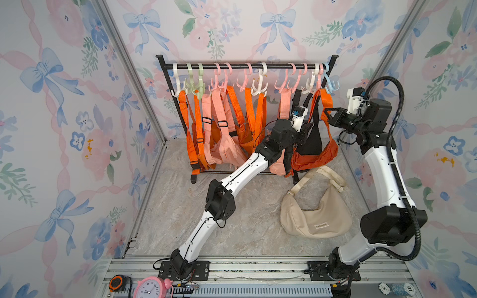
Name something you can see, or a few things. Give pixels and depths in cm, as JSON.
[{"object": "pink alarm clock", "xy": [147, 286], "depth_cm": 70.0}, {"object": "orange black tape measure", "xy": [117, 282], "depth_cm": 70.5}, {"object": "white plastic hook", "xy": [263, 69], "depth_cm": 66.8}, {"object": "white plastic hook left end", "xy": [180, 91], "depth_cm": 75.6}, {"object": "green plastic hook", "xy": [196, 87], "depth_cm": 77.8}]
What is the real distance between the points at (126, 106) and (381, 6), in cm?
116.6
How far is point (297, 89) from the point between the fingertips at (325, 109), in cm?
13.9
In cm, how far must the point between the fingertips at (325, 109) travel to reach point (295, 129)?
15.9
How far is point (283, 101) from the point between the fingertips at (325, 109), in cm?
17.0
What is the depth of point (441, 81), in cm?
64.1
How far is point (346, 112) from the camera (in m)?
0.661
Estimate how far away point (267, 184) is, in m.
1.027
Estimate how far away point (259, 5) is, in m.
0.737
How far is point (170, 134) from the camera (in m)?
1.254
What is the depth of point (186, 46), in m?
0.843
